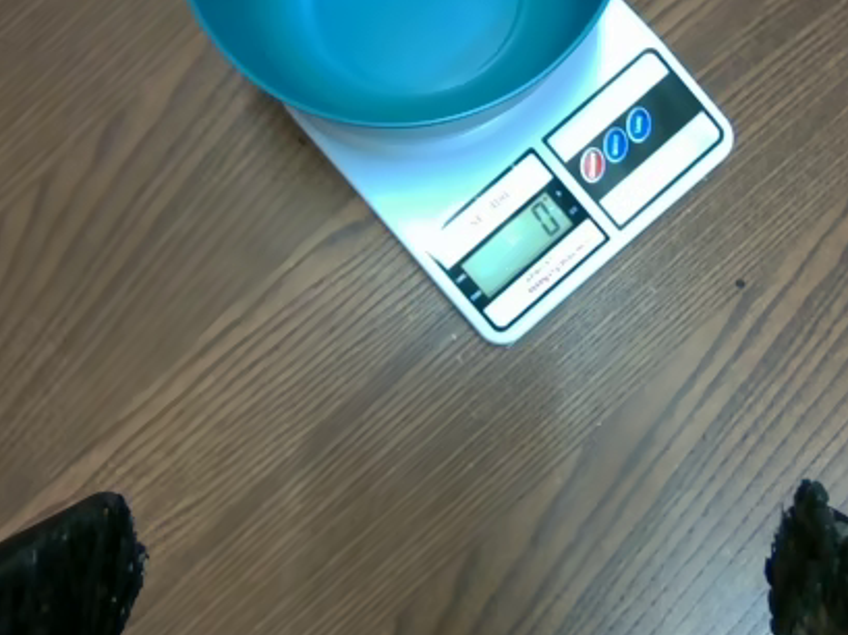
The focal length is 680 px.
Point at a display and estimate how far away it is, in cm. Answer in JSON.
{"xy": [535, 229], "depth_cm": 31.3}
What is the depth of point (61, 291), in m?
0.34
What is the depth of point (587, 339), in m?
0.32
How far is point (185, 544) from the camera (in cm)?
32.6
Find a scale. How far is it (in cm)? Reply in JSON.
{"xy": [513, 191], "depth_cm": 31.2}
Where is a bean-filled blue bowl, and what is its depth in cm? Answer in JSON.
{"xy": [392, 21], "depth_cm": 30.6}
